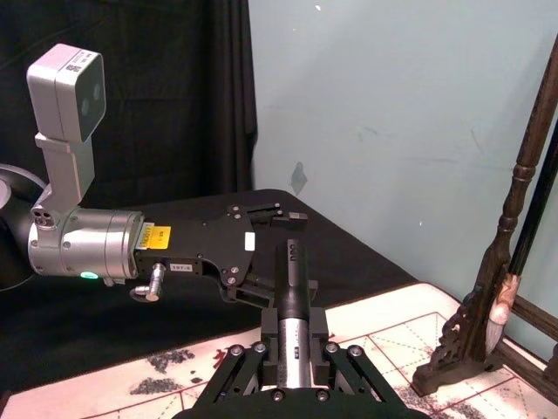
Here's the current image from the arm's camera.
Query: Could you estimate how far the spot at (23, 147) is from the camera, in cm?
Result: 70.1 centimetres
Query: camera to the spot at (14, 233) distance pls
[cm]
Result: 25.7 centimetres
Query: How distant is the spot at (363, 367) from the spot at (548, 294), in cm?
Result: 31.6 centimetres
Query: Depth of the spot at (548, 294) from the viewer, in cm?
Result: 34.0 centimetres
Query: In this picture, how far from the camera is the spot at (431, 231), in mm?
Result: 454 millimetres
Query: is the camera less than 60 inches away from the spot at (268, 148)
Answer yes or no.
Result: Yes
